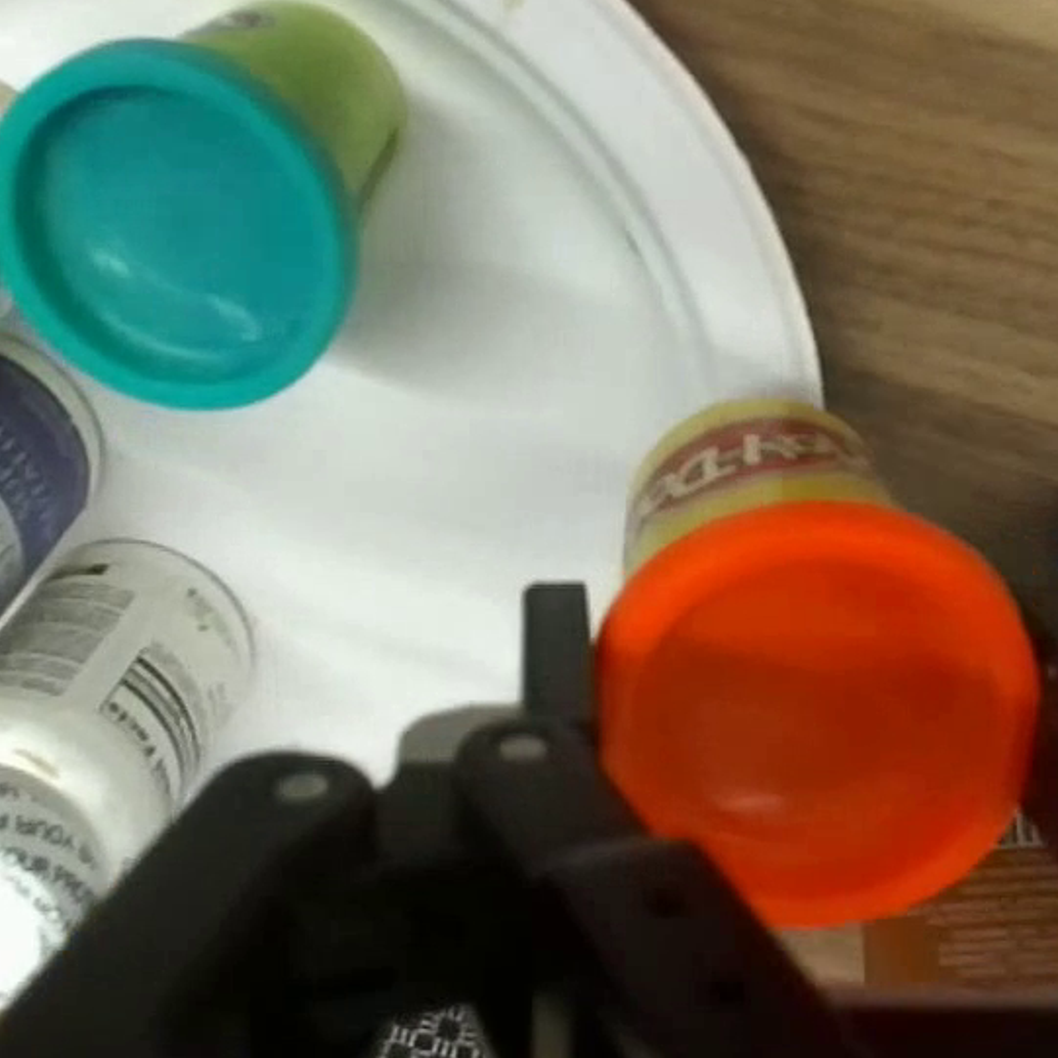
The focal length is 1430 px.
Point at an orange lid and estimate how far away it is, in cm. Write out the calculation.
Pixel: (814, 658)
Opposite edges: (803, 504), (835, 923)
Size in the image = sqrt((835 - 803)^2 + (923 - 504)^2) = 420 px
Actual size: about 4.9 cm
Distance from the camera = focal length * actual size / size in the image = 1430 * 4.9 / 420 = 16.7 cm
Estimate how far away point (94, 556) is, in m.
0.282
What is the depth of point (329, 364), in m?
0.261
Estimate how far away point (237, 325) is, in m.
0.201
